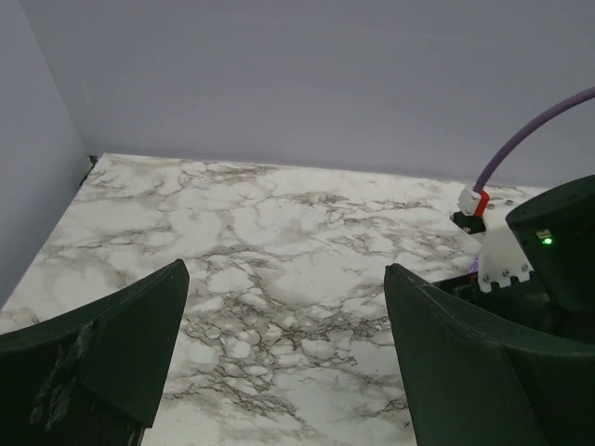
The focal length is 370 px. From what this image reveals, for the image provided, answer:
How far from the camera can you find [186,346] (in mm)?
421

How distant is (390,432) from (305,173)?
0.422 m

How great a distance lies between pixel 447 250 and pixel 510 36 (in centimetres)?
31.1

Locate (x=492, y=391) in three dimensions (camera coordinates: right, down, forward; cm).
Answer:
(3.6, 3.1, 6.7)

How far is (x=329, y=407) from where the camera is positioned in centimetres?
38.8

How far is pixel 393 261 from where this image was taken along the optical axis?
52.9 centimetres

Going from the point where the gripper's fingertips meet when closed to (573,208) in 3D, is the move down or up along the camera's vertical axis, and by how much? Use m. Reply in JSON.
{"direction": "up", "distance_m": 0.029}

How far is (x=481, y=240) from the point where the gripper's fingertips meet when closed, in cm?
20.9

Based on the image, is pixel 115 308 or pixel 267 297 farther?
pixel 267 297

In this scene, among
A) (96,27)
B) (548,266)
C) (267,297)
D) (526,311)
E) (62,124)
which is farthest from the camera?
(62,124)

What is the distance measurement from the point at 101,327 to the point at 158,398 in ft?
0.158

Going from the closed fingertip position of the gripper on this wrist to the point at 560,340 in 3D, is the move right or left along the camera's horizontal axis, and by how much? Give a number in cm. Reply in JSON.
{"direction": "right", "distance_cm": 6.0}

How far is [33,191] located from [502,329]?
24.76 inches

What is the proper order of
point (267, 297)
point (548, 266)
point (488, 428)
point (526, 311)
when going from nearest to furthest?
point (488, 428) < point (548, 266) < point (526, 311) < point (267, 297)

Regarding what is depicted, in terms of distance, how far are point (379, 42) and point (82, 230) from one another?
504mm

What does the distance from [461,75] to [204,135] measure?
1.383 feet

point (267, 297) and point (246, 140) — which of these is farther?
point (246, 140)

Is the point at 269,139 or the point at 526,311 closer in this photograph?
the point at 526,311

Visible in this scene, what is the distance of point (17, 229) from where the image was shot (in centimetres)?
49.8

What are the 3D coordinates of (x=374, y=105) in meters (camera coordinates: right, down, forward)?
(0.118, -0.194, 0.579)

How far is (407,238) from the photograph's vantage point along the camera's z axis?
1.843 feet

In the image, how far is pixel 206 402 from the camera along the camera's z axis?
38.1 centimetres

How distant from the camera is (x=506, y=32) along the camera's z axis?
0.493 m

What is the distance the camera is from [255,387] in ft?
1.297

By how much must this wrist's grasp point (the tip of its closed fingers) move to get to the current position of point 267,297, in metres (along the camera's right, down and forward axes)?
(-0.036, 0.073, 0.324)

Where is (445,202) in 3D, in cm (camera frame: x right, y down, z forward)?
(25.2, -4.4, 62.7)

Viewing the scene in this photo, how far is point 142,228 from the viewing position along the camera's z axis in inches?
21.11
